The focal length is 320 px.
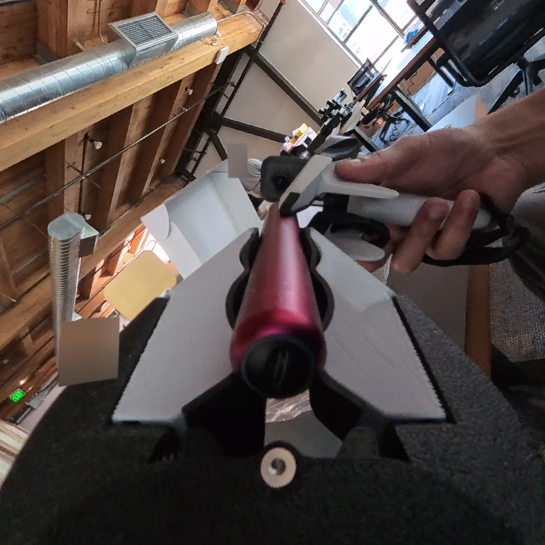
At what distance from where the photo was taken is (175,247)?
0.706m

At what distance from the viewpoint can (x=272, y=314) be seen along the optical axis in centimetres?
6.6

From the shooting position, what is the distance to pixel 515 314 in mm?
1100

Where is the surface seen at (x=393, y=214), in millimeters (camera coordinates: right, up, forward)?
(91, 43, 233)

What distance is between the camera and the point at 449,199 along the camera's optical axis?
0.786ft

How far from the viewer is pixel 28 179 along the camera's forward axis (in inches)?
175.19

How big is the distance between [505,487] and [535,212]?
0.505 metres

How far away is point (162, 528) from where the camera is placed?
0.153ft

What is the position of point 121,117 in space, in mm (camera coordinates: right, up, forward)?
(-2321, 2386, 4906)

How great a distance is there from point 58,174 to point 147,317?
219.24 inches

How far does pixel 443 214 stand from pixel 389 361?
17.2 centimetres

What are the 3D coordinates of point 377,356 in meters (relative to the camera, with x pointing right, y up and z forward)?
(0.025, -0.020, 0.075)

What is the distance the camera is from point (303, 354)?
0.065 m

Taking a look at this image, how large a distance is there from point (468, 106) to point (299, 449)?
25.05 inches

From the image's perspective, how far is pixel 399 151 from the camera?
0.214 m

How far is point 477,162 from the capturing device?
0.226 metres

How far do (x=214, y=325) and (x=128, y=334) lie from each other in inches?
0.85

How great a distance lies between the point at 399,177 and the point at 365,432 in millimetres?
208
